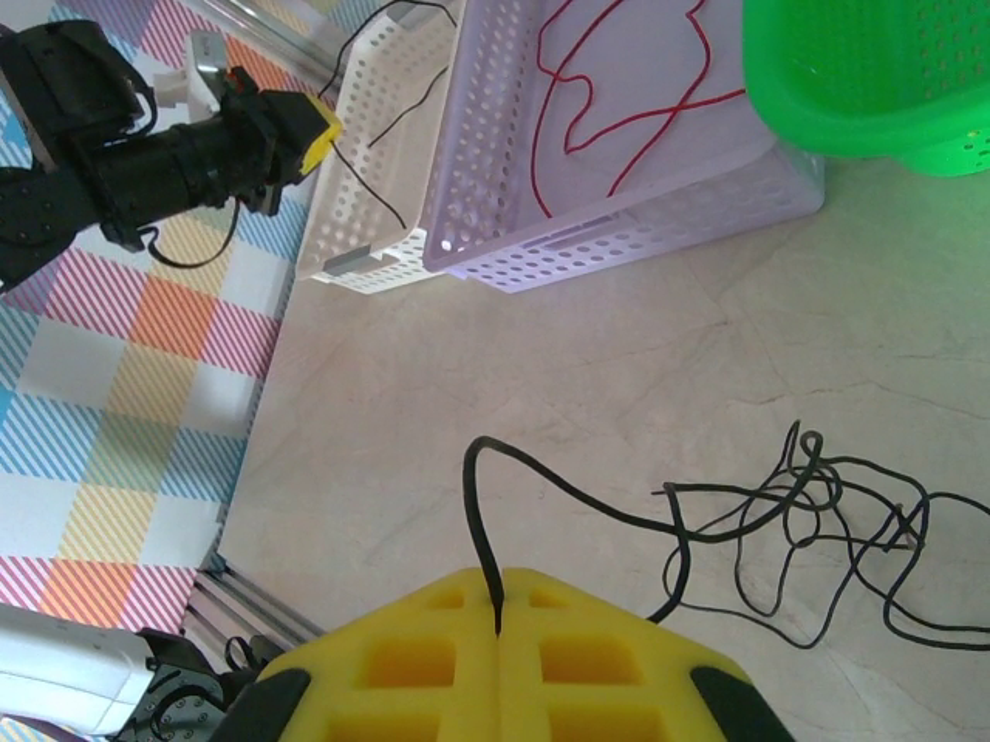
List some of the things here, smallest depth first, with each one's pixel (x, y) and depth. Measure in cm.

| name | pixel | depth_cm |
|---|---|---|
| white plastic basket | [718, 172] | 27.7 |
| green plastic basket | [907, 81] | 30.2 |
| white plastic basket | [390, 105] | 69.3 |
| checkered cloth | [130, 385] | 73.6 |

